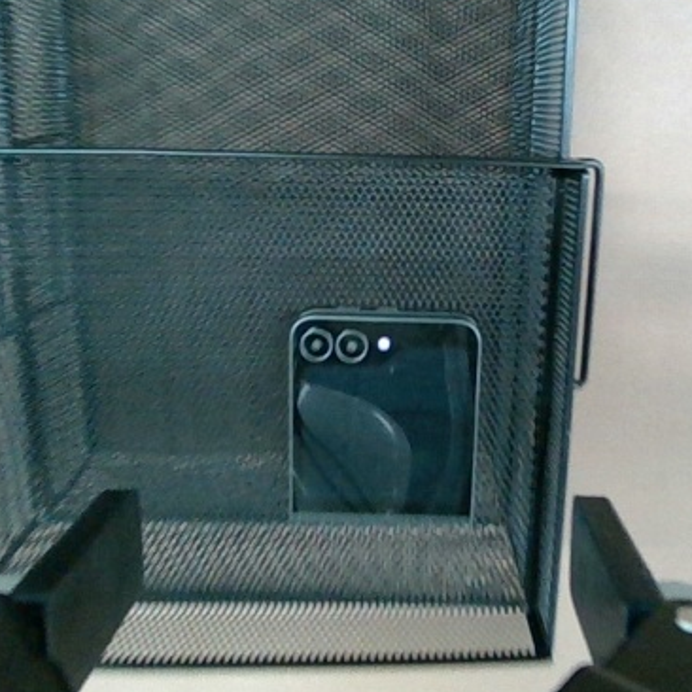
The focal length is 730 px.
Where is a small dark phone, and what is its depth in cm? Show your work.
Location: (382, 384)
Endpoints: (290, 411), (475, 414)
Apparent span = sqrt((475 - 290)**2 + (414 - 411)**2) = 185 px
Real span ~ 7.0 cm
Distance from the camera = focal length * real span / apparent span = 730 * 7.0 / 185 = 27.6 cm
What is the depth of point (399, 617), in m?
0.306
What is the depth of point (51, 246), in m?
0.374
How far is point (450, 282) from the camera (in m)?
0.408
